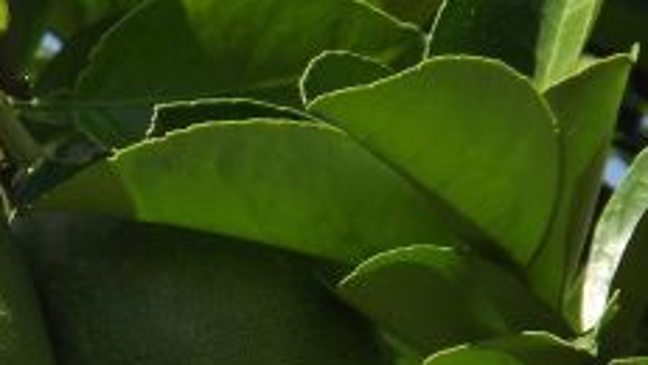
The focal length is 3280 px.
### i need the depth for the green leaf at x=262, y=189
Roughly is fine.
81 centimetres

